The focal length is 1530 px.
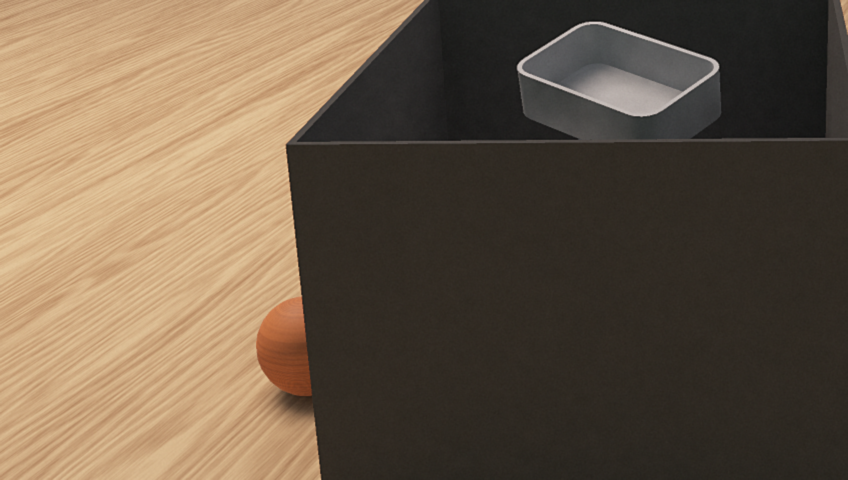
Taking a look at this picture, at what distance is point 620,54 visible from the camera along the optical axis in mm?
1061

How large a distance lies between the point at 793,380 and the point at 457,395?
0.595ft

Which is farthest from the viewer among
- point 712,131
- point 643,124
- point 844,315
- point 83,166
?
point 83,166

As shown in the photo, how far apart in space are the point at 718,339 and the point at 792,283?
49 millimetres

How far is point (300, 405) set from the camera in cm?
101.4

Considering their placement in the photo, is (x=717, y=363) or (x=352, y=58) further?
(x=352, y=58)

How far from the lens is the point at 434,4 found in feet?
3.81

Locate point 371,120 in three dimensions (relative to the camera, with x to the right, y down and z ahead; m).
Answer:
(-0.034, -0.076, 0.974)

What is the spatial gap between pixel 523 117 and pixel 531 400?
40.2 cm

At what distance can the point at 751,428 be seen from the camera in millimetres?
816

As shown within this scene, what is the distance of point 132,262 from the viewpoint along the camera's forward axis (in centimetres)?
129.2

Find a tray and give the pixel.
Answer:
(620, 83)

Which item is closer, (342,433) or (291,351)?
(342,433)

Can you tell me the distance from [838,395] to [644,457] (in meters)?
0.11

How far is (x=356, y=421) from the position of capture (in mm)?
864

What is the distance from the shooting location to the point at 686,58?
101.3cm

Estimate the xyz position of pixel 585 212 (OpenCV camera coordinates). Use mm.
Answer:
(84, -14, 791)

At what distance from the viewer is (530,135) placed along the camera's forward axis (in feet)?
3.93
